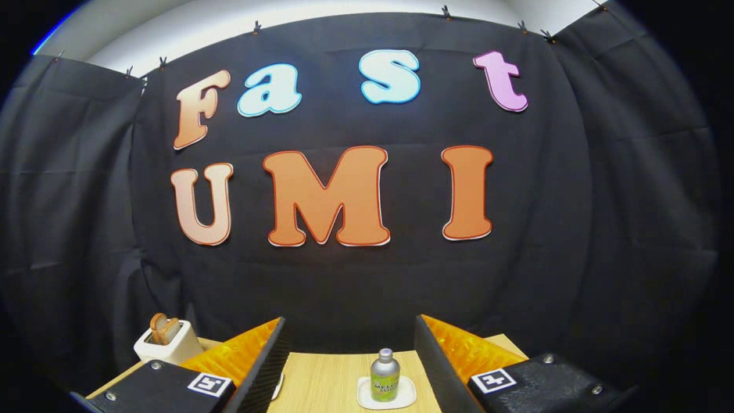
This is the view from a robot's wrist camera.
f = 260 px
Q: Pixel (305, 323) and pixel (218, 68): distance? Report lengths in metres. Digits only.
A: 1.12
Q: Camera distance of the white square coaster @ (386, 405)? Report lengths in metres. Digits only.
A: 0.41
Q: Pixel (249, 188) and the white square coaster @ (386, 405): distance? Report lengths in metres. Digits only.
A: 0.79
Q: How far is pixel (249, 188) from me, looking through this camera? Report lengths in metres. Digits only.
A: 0.73
Q: Pixel (143, 226) and pixel (372, 395): which is further from the camera?
A: pixel (143, 226)
Q: Which of pixel (305, 323) or pixel (358, 366) is the shorter distance from the camera?
A: pixel (358, 366)
Q: Where along the depth axis is pixel (218, 68), counting from the camera? Report lengths in metres. Digits only.
A: 0.72
Q: How far into the scene is pixel (455, 247), counting from the camera? Report lengths in metres. Digits only.
A: 0.73
